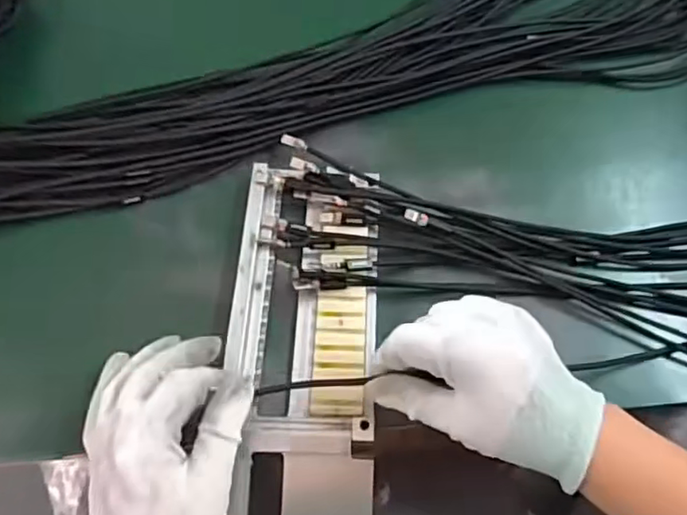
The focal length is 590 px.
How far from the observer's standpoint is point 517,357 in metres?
0.316

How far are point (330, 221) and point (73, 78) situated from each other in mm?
416

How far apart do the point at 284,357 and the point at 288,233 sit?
9.2 cm

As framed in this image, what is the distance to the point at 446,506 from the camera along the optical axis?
130.4 centimetres

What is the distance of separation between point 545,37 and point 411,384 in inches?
13.76

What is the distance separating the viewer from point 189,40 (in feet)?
2.330

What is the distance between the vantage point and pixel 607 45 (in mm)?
522

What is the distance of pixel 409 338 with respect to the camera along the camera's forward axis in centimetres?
33.3

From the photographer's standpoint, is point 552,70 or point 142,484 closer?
point 142,484

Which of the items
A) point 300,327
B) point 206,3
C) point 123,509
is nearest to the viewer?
point 123,509

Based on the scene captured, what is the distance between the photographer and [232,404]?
34.1 centimetres

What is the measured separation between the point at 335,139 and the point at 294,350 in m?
0.181

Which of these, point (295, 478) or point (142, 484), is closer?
point (142, 484)

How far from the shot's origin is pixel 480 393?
31.4 centimetres

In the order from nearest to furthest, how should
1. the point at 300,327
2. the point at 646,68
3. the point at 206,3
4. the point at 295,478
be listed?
the point at 295,478, the point at 300,327, the point at 646,68, the point at 206,3

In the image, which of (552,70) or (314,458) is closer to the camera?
(314,458)

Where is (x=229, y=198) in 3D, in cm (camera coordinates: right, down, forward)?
(-8.8, -4.7, 46.4)

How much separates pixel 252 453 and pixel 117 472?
8.6 cm

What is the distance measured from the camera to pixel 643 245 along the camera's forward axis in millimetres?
444

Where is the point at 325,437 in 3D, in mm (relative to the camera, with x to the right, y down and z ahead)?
(-10, 113, 383)

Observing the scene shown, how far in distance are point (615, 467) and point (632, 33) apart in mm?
403

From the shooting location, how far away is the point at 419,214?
1.445 feet

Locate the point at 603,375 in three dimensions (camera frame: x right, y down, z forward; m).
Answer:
(0.179, 0.080, 0.404)
